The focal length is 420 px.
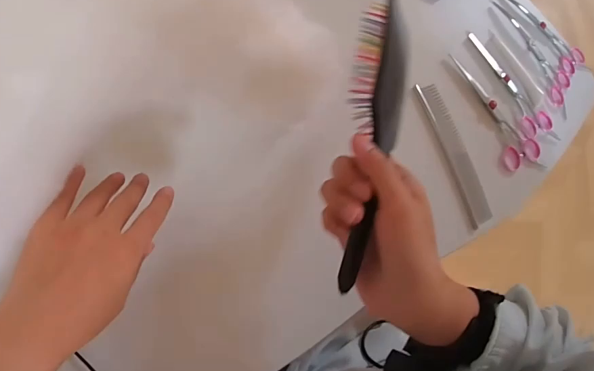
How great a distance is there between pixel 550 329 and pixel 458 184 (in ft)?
0.56

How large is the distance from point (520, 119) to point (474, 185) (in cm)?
10.3

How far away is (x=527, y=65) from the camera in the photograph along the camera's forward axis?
0.43 metres

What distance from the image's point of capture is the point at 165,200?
0.986 ft

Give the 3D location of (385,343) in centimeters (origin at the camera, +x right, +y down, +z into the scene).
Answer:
(9.4, 15.8, 39.2)

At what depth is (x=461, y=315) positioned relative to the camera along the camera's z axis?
0.27 metres

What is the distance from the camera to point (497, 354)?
0.28 meters

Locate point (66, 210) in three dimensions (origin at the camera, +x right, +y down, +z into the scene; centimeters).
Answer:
(-15.4, 2.0, 25.0)

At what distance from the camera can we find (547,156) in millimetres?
410

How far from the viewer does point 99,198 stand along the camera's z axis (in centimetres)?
27.2

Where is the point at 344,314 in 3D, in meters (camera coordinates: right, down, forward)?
(0.047, 0.118, 0.370)

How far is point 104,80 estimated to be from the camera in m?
0.20

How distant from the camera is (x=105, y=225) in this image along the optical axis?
0.24 m

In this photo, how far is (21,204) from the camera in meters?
0.21

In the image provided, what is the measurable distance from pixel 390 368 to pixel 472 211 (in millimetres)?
174
